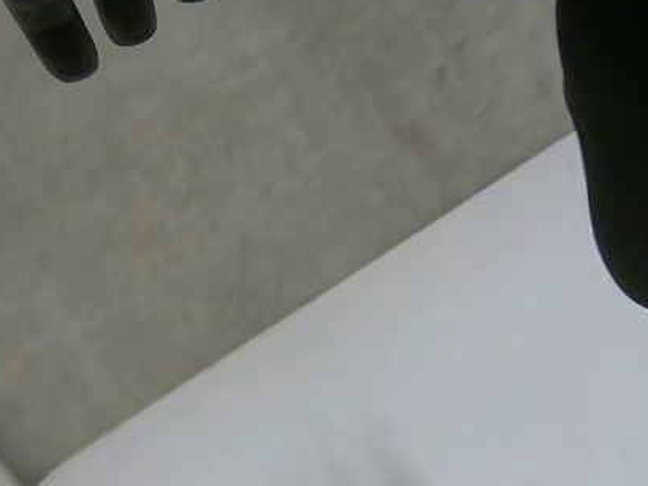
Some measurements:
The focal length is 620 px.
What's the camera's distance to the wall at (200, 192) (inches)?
27.5 inches
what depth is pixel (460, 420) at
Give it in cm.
41.9 centimeters
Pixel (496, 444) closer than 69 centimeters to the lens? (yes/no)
yes
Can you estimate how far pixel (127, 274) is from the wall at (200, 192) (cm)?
12.4 centimeters
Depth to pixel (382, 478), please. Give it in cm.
40.8 centimeters
